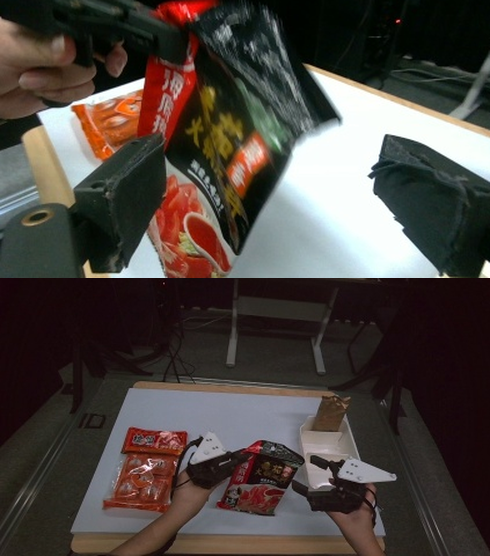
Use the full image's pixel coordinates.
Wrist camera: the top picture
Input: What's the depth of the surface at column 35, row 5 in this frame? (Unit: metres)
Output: Around 0.159 m
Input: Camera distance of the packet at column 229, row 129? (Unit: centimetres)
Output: Around 14.6 cm
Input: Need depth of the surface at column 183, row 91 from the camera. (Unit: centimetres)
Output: Around 18.4 cm
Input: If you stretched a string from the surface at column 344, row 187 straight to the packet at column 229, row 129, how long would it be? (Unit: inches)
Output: Around 9.5 in
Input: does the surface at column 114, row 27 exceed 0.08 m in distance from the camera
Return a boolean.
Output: True
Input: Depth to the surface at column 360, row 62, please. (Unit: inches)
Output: Around 64.5 in
